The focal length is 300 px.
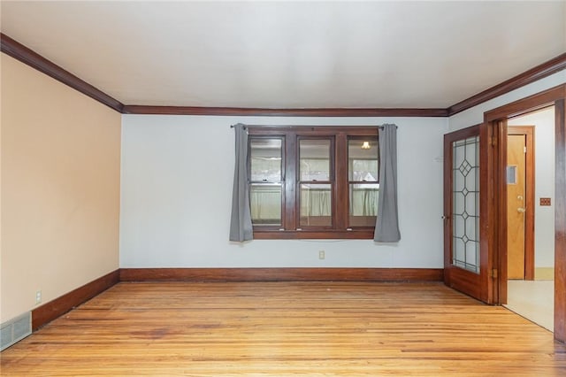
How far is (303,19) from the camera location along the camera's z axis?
2041mm

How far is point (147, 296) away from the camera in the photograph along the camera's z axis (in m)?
3.64

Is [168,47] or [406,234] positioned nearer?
[168,47]

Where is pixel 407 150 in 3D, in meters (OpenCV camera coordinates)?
(1.84, -0.56, 4.39)

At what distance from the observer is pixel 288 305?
3381 millimetres

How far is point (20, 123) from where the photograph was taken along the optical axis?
2.54 metres

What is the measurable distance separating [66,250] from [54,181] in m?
0.74

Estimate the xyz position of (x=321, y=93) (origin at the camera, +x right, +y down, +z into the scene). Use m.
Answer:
(0.46, -1.15, 3.59)

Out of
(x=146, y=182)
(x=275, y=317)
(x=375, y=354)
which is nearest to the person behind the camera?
(x=375, y=354)

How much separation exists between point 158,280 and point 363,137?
3631mm

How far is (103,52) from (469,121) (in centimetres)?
424

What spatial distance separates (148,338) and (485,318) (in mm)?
3320

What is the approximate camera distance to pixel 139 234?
426cm

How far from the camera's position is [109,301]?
3479 mm

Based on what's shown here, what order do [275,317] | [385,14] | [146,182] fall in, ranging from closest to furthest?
1. [385,14]
2. [275,317]
3. [146,182]

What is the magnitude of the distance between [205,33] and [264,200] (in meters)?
2.62

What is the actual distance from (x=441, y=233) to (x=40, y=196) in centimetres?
490

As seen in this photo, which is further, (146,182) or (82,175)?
(146,182)

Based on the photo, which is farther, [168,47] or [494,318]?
[494,318]

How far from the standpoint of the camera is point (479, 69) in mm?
2887

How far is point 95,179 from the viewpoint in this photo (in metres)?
3.67

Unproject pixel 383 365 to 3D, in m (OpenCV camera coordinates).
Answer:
(0.76, 1.33, 2.24)

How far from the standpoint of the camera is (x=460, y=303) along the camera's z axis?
349 centimetres
